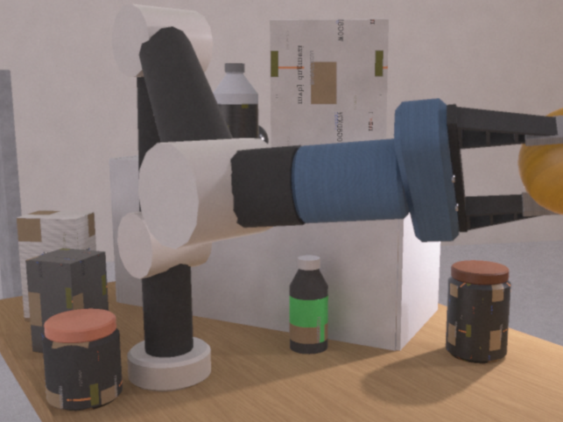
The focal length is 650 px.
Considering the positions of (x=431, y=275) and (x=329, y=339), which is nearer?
(x=329, y=339)

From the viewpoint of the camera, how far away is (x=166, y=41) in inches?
26.18

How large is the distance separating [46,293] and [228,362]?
25.6 centimetres

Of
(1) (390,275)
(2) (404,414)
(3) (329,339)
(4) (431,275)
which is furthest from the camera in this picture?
(4) (431,275)

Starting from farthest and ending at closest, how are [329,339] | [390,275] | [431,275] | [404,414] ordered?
1. [431,275]
2. [329,339]
3. [390,275]
4. [404,414]

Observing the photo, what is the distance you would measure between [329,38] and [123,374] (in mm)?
530

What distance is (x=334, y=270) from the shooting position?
90.9 cm

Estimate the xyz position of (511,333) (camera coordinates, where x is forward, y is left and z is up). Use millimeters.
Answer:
(944, -337, -179)

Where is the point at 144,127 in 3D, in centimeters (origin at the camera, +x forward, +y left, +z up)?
(73.5, 15.3, 9.3)

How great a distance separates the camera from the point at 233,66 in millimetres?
978

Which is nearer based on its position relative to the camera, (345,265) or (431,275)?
(345,265)

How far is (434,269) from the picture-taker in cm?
101.7

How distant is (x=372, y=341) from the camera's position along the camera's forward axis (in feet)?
2.945

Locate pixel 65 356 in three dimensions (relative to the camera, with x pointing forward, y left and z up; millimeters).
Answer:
(706, 231, -156)

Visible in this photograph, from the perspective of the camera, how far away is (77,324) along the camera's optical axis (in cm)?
72.3

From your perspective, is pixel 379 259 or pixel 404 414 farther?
pixel 379 259

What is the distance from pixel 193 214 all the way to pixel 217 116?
0.421 feet

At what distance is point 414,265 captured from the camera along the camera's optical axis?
91.5cm

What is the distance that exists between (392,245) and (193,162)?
469mm

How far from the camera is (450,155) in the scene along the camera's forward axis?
415 mm

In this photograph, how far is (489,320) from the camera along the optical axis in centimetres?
82.0

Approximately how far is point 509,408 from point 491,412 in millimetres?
25

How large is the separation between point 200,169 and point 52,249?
0.619 meters
